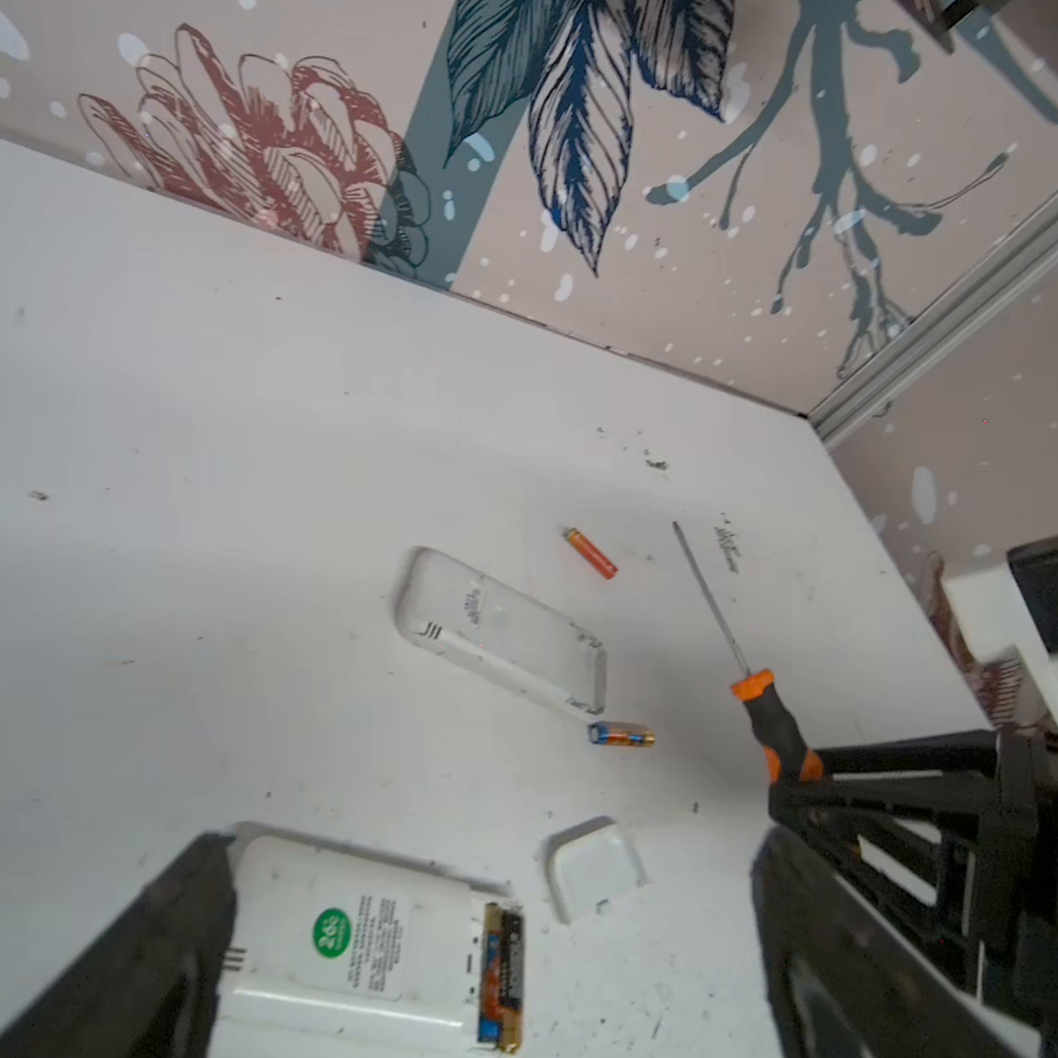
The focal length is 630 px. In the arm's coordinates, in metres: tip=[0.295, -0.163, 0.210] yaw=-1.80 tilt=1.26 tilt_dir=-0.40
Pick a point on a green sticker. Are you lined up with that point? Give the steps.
Green sticker: at (332, 929)
Spot straight below the gripper: (212, 1020)
Gap right in the picture: about 0.034 m
Gap up in the picture: about 0.025 m
Picture right, in the arm's axes = (cos(yaw), sin(yaw)) = (cos(-1.80), sin(-1.80)) = (-0.227, -0.974)
Picture up, in the arm's axes = (-sin(yaw), cos(yaw)) = (0.974, -0.227)
Move = gap right * picture right + gap up * picture up = 0.034 * (-0.227, -0.974) + 0.025 * (0.974, -0.227) = (0.017, -0.039) m
Target = tip + move = (0.295, -0.163) + (0.017, -0.039) = (0.312, -0.202) m
Distance to move = sqrt(0.017^2 + (-0.039)^2) = 0.043 m
Lined up (within 0.02 m)? 0.043 >= 0.02, so no
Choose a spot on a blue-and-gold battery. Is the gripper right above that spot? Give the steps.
Blue-and-gold battery: at (626, 734)
Spot straight below the gripper: (212, 1020)
Gap right in the picture: about 0.197 m
Gap up in the picture: about 0.130 m
Picture right, in the arm's axes = (cos(yaw), sin(yaw)) = (cos(-1.80), sin(-1.80)) = (-0.227, -0.974)
Picture up, in the arm's axes = (-sin(yaw), cos(yaw)) = (0.974, -0.227)
Move = gap right * picture right + gap up * picture up = 0.197 * (-0.227, -0.974) + 0.130 * (0.974, -0.227) = (0.082, -0.221) m
Target = tip + move = (0.295, -0.163) + (0.082, -0.221) = (0.377, -0.384) m
Distance to move = sqrt(0.082^2 + (-0.221)^2) = 0.236 m
Lined up (within 0.02 m)? 0.236 >= 0.02, so no
